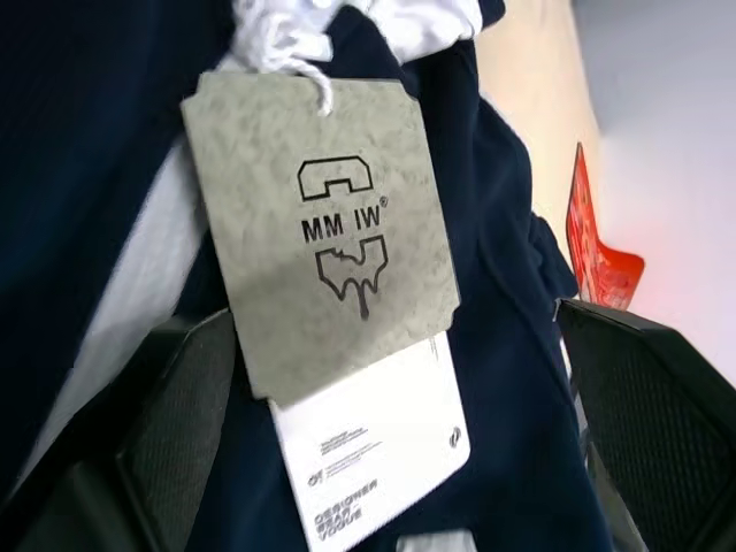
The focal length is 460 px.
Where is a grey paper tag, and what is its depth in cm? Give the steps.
Location: (323, 204)
Edge pixels: (293, 78), (363, 366)
Apparent span = √((363 − 293)² + (366 − 78)²) = 296 px
Real span ≈ 7.1 cm
Depth = focal length × real span ÷ apparent span = 460 × 7.1 ÷ 296 = 11.0 cm
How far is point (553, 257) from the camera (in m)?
0.287
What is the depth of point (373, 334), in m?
0.117
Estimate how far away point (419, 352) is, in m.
0.133
